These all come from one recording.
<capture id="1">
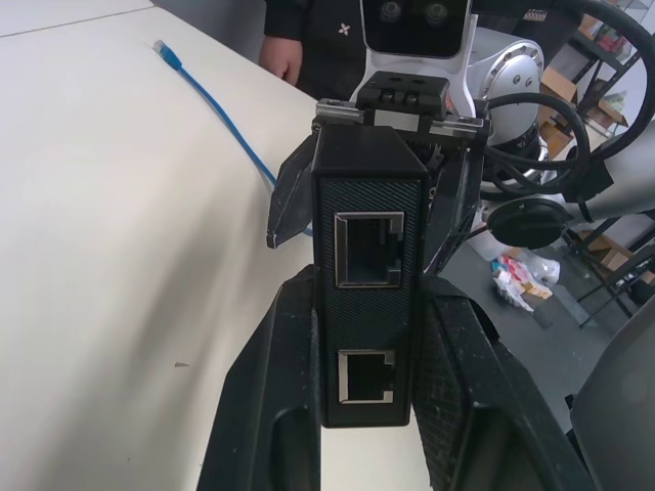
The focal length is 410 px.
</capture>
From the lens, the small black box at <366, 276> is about 3 in away.
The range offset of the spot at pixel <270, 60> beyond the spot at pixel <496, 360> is 29 in.
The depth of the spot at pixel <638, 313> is 11 in.
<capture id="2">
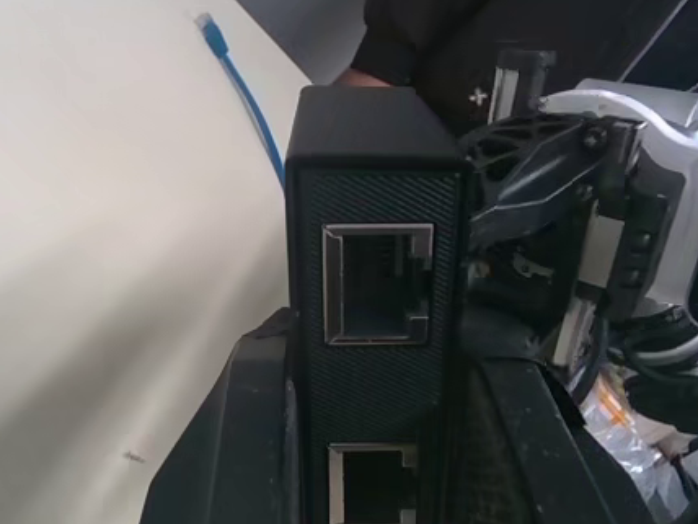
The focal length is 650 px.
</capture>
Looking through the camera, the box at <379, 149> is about 3 in away.
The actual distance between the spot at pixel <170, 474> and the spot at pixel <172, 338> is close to 7 in.
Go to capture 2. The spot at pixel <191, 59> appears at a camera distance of 17 in.
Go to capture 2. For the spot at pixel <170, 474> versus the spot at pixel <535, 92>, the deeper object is the spot at pixel <535, 92>.
